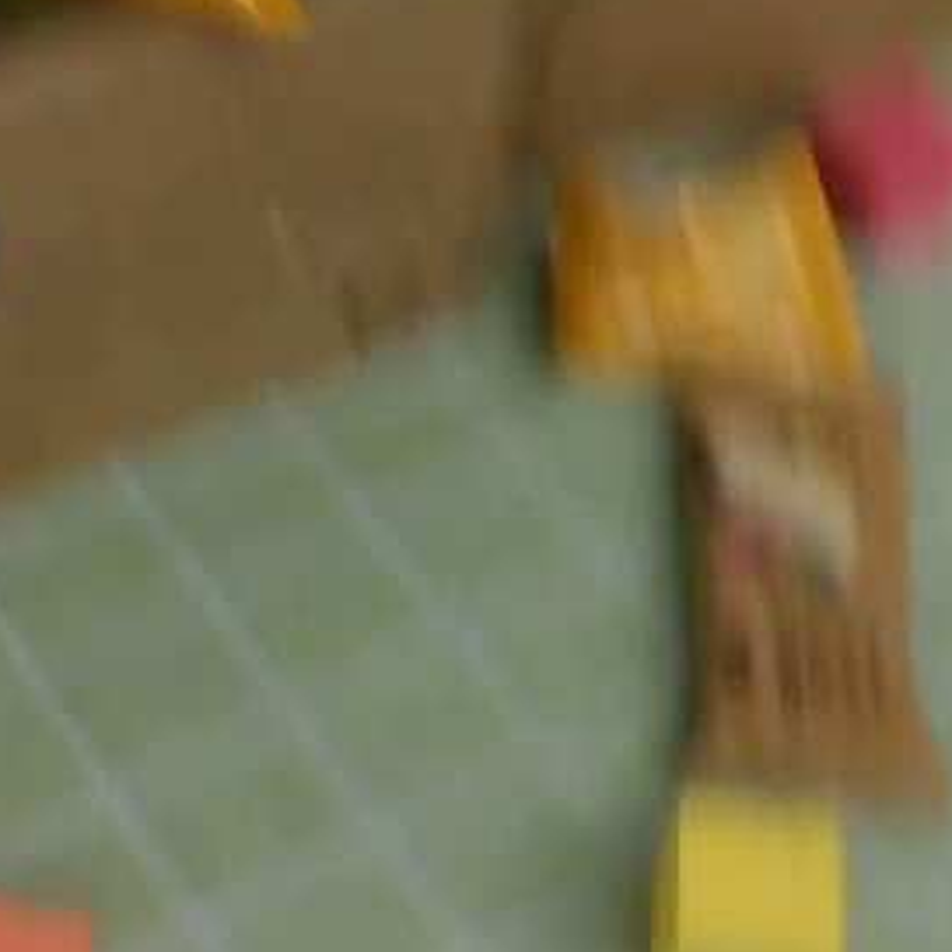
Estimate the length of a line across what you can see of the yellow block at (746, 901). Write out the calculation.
Actual span ≈ 4.0 cm
Edges: (657, 895), (846, 909)
Span in the image = √((846 − 657)² + (909 − 895)²) = 190 px
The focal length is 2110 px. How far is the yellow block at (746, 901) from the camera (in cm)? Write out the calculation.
Depth = focal length × actual span ÷ span in the image = 2110 × 4.0 ÷ 190 = 44.4 cm
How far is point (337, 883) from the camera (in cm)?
48.8
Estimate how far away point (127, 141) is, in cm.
46.0
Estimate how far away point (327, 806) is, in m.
0.501
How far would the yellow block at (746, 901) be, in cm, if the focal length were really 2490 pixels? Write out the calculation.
Depth = focal length × actual span ÷ span in the image = 2490 × 4.0 ÷ 190 = 52.4 cm
